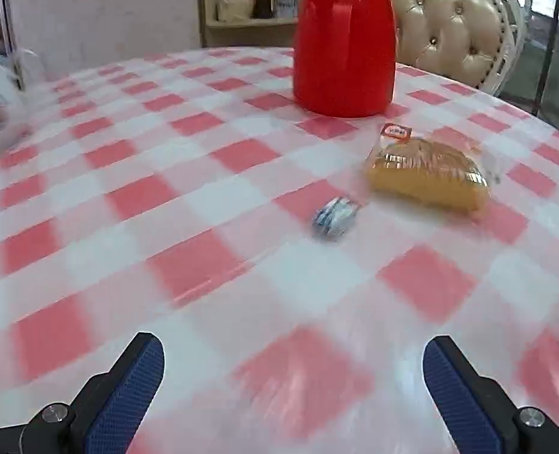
Tell me which of the point at (323,417) and the round table at pixel (70,207) is more distant from the lens. Answer in JSON.
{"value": "round table at pixel (70,207)"}
700 mm: is the point at (271,189) farther than that from the camera? Answer in JSON.
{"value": false}
Depth estimate for the point at (273,295), please. In millimeters, please. Answer in JSON.
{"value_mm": 221}
